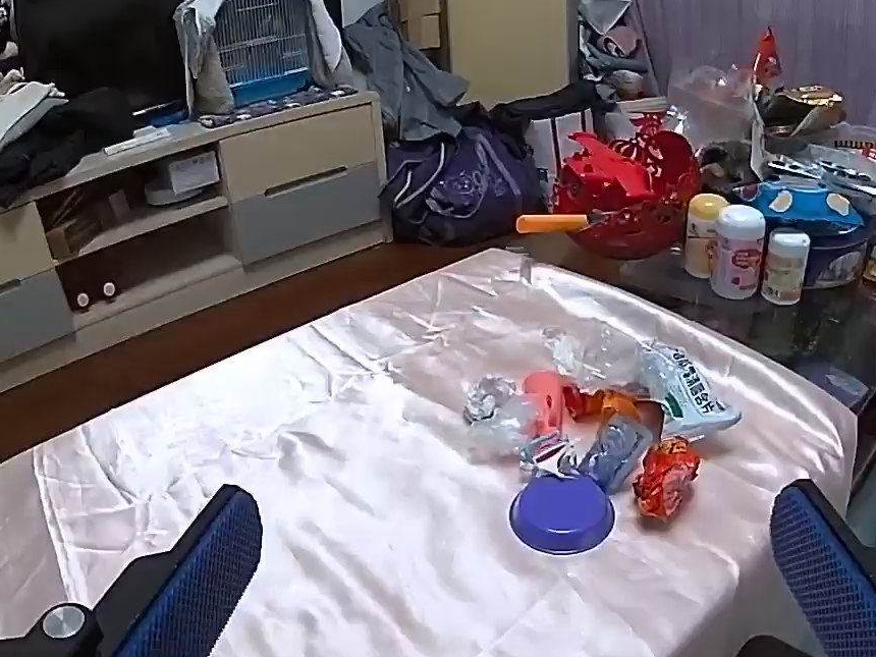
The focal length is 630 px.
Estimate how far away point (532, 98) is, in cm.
208.9
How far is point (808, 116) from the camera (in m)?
0.834
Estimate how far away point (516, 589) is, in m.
0.389
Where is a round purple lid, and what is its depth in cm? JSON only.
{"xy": [561, 517], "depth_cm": 42.9}
